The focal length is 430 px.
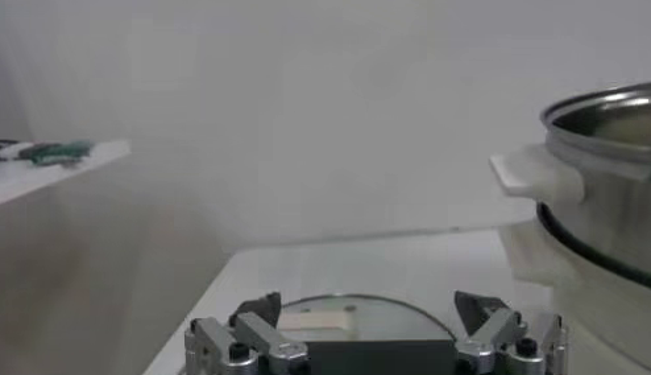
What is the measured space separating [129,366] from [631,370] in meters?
0.846

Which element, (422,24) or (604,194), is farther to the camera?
(422,24)

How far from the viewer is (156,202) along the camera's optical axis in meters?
0.721

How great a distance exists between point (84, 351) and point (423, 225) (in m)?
0.685

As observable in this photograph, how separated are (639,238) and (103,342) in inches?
34.77

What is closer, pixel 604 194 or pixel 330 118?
pixel 604 194

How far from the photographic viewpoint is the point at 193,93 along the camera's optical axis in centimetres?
66.0

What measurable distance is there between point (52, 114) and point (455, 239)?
25.82 inches

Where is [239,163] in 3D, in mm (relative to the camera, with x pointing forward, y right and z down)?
(682, -133, -38)

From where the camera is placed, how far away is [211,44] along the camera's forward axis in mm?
634

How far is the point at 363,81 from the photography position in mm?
618

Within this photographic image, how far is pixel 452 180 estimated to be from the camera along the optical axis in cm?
64.2

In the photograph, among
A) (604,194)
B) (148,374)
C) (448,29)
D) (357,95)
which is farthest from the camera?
(357,95)

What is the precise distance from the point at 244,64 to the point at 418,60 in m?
0.249

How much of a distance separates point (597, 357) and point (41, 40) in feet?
2.607

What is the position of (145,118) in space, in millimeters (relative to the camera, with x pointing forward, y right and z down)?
(681, -276, -106)

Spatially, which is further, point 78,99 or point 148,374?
point 78,99

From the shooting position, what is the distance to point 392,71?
60.9 cm

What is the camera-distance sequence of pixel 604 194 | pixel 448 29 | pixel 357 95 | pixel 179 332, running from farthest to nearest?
pixel 357 95 > pixel 448 29 > pixel 179 332 > pixel 604 194

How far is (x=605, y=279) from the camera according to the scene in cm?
23.8

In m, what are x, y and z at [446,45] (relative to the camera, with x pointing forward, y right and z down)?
(0.588, 0.166, -0.194)

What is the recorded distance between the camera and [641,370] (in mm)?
236

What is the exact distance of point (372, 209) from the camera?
26.52 inches
